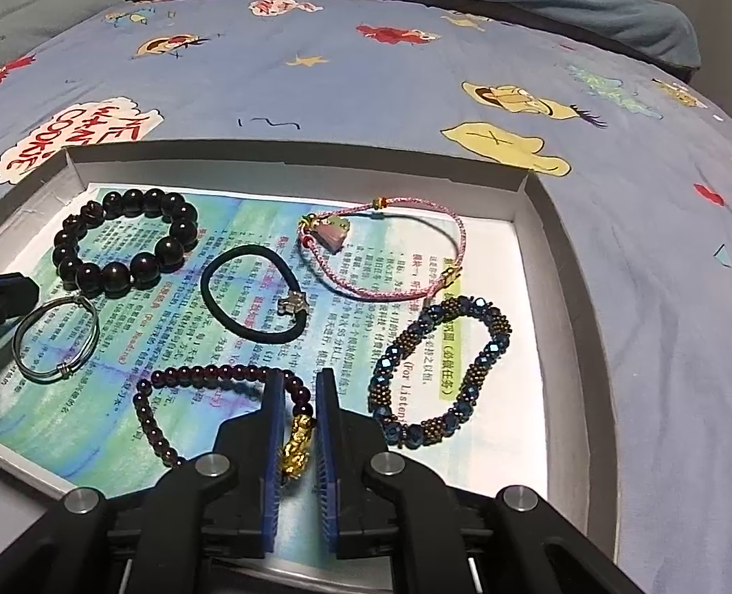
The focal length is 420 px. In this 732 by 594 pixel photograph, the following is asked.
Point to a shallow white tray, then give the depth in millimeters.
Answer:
(574,270), 152 millimeters

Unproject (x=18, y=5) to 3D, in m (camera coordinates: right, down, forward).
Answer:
(-0.744, -0.663, 0.523)

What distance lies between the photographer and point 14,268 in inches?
7.08

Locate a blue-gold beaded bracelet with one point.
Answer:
[444, 367]

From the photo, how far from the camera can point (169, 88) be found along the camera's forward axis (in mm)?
360

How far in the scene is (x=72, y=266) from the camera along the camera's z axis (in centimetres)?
17.0

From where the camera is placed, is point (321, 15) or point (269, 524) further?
point (321, 15)

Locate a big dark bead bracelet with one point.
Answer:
(124,242)

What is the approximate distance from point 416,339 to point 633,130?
407mm

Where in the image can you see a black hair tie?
(254, 294)

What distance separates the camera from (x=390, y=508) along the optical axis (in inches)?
2.74

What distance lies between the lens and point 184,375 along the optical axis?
14.8cm

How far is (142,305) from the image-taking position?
0.170 m

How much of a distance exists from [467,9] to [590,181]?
0.787 meters

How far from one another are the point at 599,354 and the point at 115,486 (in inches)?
6.51

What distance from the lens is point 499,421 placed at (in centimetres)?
14.3

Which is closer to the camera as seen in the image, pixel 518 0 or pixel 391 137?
pixel 391 137

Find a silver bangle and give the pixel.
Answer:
[55, 336]

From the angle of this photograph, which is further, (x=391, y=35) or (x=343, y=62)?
(x=391, y=35)

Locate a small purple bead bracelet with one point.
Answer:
(201, 393)

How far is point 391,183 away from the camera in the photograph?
217 mm

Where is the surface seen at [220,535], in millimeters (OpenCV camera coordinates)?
(-22, 40, 59)

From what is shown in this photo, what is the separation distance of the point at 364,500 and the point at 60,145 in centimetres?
36.6
